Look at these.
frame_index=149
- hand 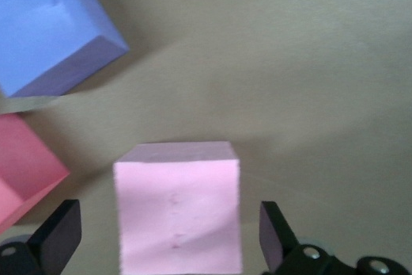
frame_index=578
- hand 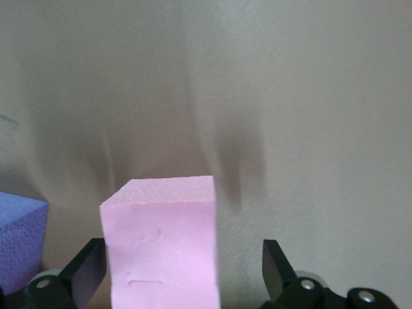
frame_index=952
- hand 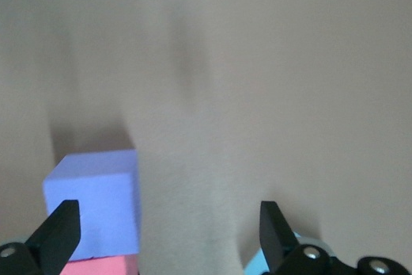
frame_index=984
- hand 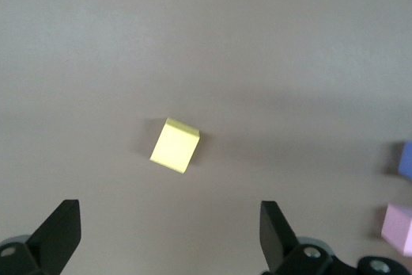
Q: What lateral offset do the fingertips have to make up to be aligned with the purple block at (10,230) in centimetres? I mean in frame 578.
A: 10.6 to the left
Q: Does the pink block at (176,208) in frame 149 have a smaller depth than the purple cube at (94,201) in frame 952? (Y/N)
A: Y
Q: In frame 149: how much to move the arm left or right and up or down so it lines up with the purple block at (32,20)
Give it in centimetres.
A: 7.0 to the left, then 10.5 up
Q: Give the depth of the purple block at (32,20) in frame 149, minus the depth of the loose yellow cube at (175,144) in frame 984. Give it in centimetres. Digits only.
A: -33.8
